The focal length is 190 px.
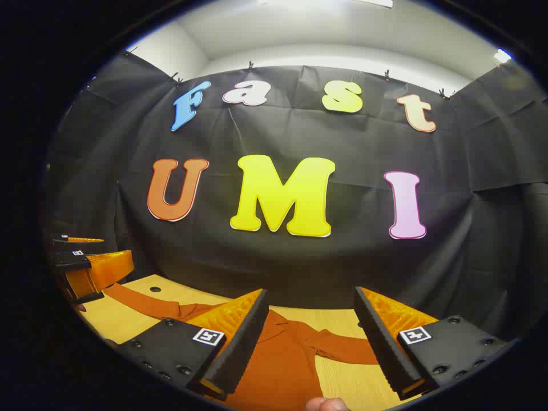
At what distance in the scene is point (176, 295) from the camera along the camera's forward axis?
23.95 inches

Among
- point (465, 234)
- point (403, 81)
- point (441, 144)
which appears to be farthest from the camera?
point (403, 81)

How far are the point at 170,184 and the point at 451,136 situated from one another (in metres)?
1.404

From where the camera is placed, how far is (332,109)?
27.57 inches

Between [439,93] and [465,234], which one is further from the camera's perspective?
[439,93]

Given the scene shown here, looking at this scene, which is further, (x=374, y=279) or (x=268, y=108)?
(x=268, y=108)

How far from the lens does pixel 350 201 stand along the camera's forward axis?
23.70 inches

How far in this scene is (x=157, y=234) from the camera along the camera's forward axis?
698 mm

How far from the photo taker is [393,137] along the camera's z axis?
63.7 cm

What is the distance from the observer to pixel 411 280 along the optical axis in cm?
53.9

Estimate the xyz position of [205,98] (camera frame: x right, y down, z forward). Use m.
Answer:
(-0.399, -0.627, 0.763)

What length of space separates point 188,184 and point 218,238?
278mm

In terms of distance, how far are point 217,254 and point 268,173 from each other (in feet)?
1.287

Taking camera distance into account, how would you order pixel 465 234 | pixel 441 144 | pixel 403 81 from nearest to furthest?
1. pixel 465 234
2. pixel 441 144
3. pixel 403 81

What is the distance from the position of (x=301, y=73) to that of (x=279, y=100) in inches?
10.63

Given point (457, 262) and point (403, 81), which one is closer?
point (457, 262)

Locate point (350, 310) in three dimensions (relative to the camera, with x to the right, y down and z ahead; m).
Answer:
(0.289, 0.490, 0.586)

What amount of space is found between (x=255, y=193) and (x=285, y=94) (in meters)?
0.574

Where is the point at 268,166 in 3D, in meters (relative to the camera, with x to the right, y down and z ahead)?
(-0.024, -0.163, 0.668)

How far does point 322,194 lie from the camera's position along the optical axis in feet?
2.025

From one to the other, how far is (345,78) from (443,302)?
144.3 cm

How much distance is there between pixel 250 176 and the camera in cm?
67.0

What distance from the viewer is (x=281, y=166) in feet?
2.182
